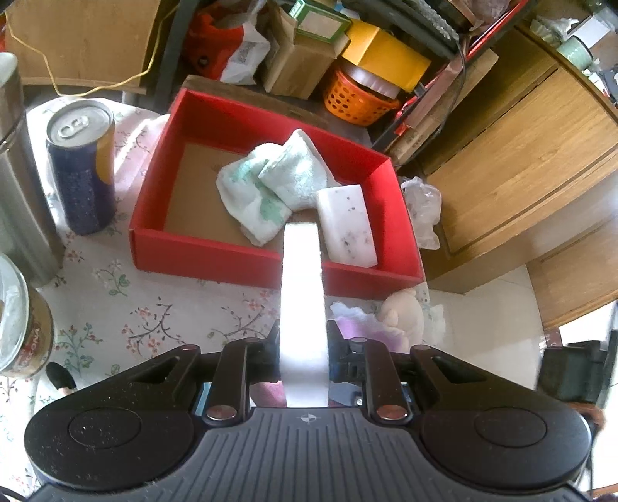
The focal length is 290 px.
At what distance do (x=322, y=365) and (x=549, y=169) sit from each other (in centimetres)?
70.9

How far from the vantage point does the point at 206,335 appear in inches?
8.96

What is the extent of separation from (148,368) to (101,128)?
0.524 feet

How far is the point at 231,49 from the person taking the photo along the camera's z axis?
48.8 centimetres

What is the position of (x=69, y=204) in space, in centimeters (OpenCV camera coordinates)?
(-18.2, -4.3, 16.2)

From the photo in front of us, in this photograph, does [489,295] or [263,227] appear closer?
[263,227]

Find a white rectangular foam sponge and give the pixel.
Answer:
[302,309]

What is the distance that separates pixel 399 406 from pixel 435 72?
76.7 cm

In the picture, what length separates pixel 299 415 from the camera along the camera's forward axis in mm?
59

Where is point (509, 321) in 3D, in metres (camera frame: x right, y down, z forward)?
(0.929, 0.282, 1.077)

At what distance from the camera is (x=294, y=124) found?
30.3 centimetres

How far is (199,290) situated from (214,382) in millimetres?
184

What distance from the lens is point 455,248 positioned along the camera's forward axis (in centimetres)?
71.1

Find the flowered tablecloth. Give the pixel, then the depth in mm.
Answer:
(155, 309), 214 mm

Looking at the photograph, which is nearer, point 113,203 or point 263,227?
point 113,203

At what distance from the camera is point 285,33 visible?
0.493m

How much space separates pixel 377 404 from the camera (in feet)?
0.204

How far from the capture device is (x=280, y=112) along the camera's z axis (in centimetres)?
43.4

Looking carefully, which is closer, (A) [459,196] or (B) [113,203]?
(B) [113,203]
